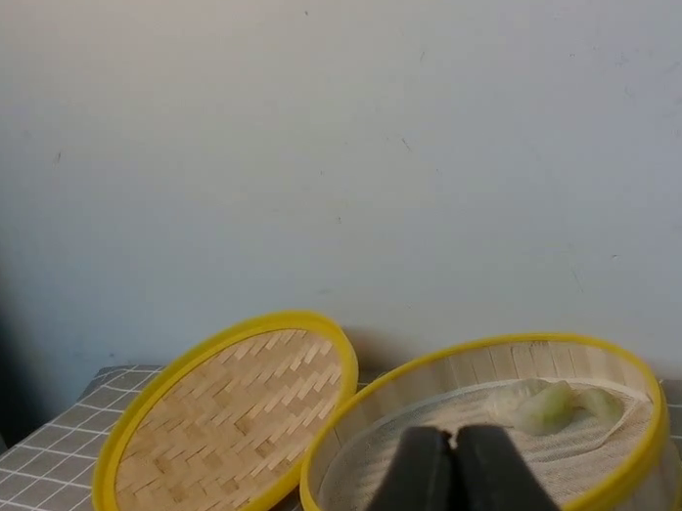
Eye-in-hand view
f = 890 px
### Which object has the greater depth, the point at (568, 298) or the point at (168, 77)?
point at (168, 77)

### Where along the depth axis is the point at (127, 195), counting from the camera? I need it in millimetres.
1039

### Is the camera more than 2000 millimetres away from the point at (204, 453)?
no

### Give me the range from the camera to the point at (116, 28). I need it in millimetres.
927

### I'm checking: the point at (161, 261) further than 2100 millimetres from the camera?
no

### Give an estimate of the distance between the point at (105, 112) and the point at (116, 28). I need it in millimetres.
105

### What's the depth of the point at (105, 112) in this frame? I need it in millimetres.
995

